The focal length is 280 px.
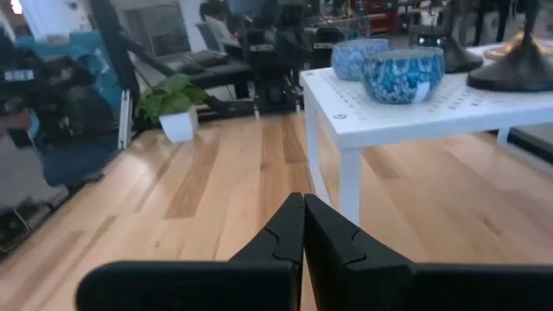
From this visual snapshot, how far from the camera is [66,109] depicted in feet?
2.472

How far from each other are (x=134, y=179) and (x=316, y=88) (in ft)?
1.218

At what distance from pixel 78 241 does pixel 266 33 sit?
44.9cm

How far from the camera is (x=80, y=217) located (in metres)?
0.412

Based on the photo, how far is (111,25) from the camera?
0.621 metres

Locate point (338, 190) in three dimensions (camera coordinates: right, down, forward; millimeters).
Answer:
(86, 46, 390)

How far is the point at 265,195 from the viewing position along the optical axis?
404 mm

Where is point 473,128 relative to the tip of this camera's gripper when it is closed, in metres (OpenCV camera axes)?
(0.122, -0.038, 0.078)

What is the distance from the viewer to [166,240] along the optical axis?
345mm

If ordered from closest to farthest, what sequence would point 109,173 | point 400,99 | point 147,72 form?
point 400,99 → point 109,173 → point 147,72

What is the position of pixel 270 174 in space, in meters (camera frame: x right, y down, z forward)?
(-0.009, 0.028, 0.454)

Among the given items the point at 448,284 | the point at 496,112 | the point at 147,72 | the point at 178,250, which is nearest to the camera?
the point at 448,284

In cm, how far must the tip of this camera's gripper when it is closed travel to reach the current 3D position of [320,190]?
29.4

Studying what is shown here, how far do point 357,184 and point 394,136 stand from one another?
0.139 feet

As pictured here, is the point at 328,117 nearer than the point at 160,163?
Yes

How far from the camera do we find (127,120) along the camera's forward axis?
669mm

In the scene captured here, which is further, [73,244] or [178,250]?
[73,244]

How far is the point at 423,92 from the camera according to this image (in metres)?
0.208

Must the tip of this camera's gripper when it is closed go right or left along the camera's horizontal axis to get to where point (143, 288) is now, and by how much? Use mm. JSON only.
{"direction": "left", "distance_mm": 27}

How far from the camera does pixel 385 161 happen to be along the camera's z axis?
44.4 cm

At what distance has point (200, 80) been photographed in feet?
3.348

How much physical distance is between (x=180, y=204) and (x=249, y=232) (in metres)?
0.130

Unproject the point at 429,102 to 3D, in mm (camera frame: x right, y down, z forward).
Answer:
(118, -42, 216)

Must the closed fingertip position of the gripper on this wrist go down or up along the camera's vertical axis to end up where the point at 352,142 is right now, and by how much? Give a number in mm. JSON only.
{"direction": "up", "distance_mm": 28}

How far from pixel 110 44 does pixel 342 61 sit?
58.0 cm

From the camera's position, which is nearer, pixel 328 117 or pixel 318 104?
pixel 328 117

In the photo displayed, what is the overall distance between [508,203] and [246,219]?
1.023 feet
